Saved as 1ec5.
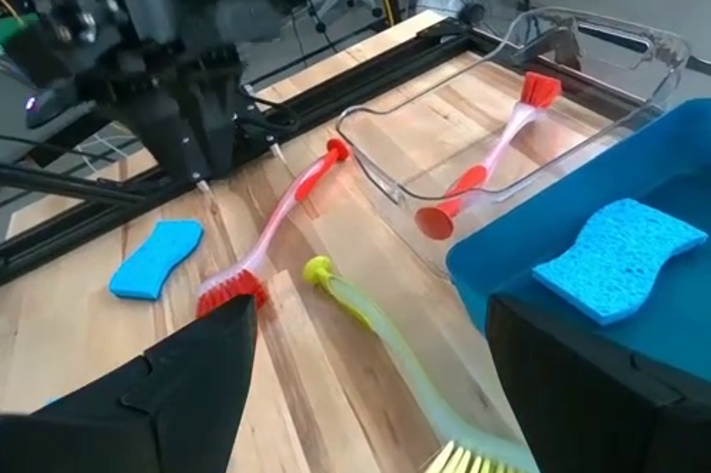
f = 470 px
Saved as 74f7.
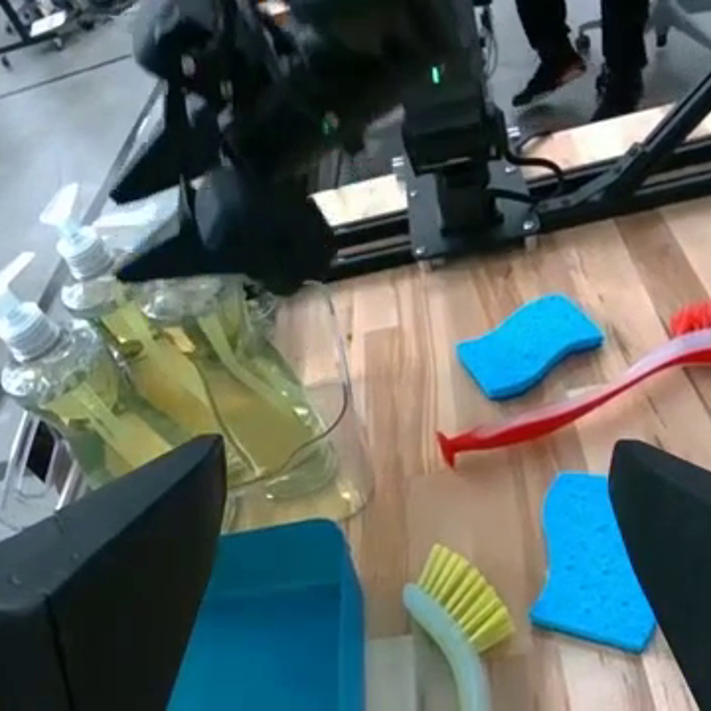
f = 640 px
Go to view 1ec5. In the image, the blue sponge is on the right.
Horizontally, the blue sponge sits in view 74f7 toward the right.
